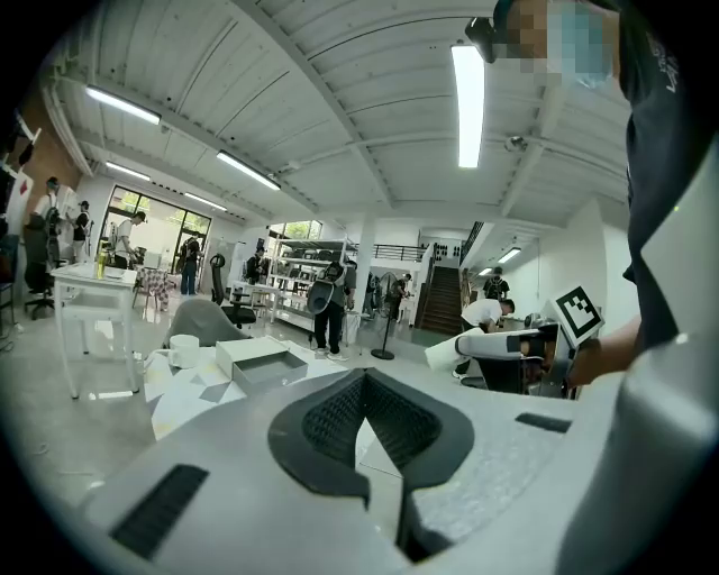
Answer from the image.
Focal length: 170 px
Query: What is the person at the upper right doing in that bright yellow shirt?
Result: The shirt is dark, not yellow.
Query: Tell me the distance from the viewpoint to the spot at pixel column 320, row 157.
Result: Around 7 ft
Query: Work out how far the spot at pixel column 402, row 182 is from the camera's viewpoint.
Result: Around 9 ft
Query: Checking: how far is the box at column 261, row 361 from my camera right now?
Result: Around 2 ft
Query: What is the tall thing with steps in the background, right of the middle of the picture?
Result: It is a staircase.
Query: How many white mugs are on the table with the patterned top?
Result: Just one.
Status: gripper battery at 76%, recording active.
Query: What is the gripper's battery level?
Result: 76%
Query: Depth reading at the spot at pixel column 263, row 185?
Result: Around 10 ft
